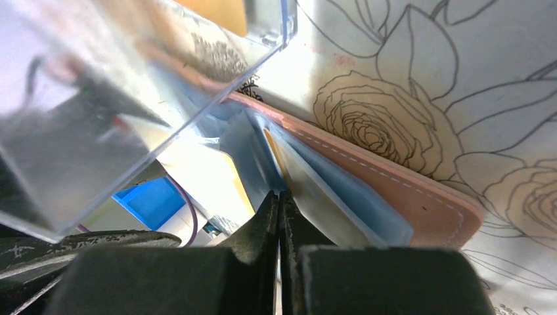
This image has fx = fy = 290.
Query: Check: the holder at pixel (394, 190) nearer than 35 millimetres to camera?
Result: no
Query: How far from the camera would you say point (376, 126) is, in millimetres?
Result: 71 millimetres
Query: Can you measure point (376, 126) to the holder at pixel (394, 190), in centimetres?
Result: 2.0 centimetres
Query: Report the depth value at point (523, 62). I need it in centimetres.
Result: 4.1 centimetres
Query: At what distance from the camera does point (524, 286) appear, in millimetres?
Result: 74 millimetres
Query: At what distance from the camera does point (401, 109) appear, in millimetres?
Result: 62 millimetres
